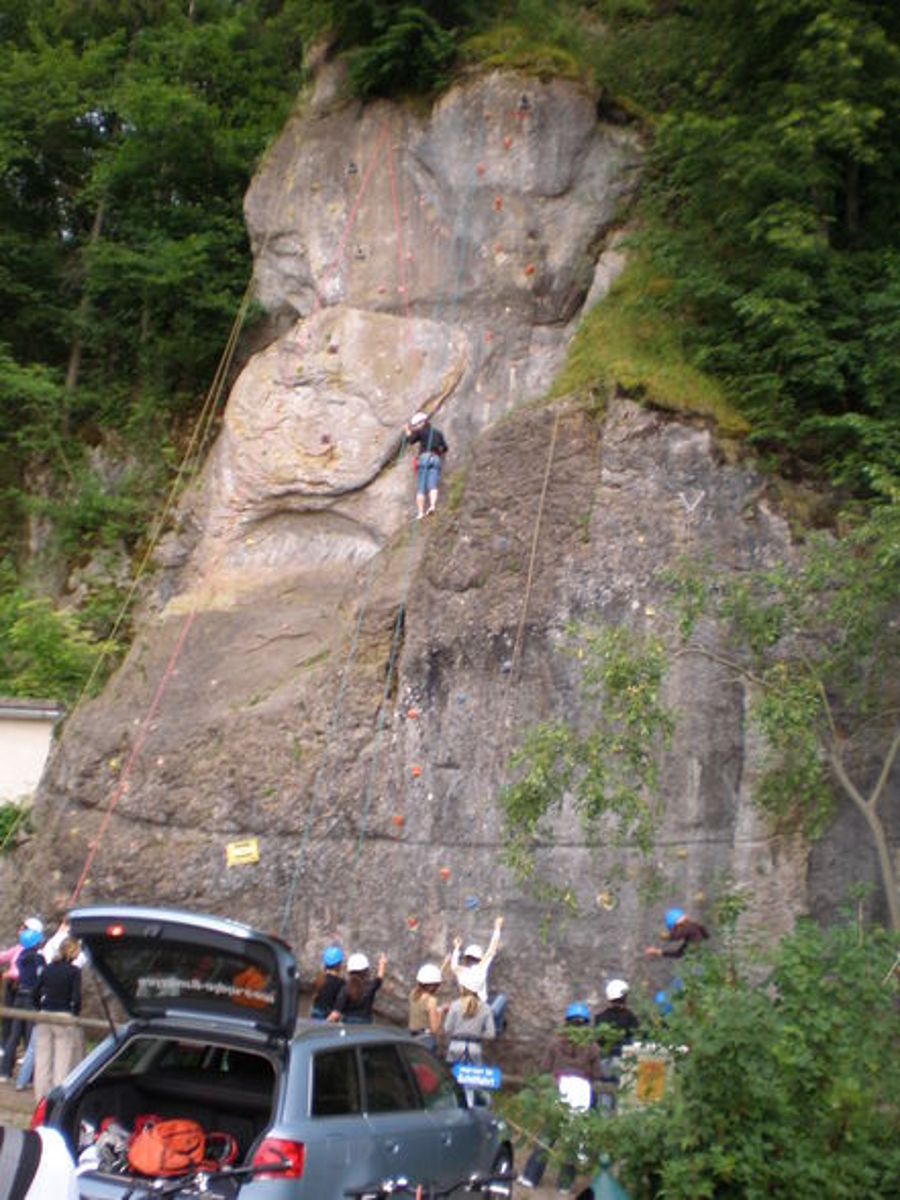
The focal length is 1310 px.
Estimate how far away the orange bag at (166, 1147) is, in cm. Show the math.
Edge pixels: (127, 1147), (205, 1147)
True size ≈ 39.8 cm
Apparent size = 205 − 127 = 78 px
Distance = focal length × true size / apparent size = 1310 × 39.8 / 78 = 668.4 cm
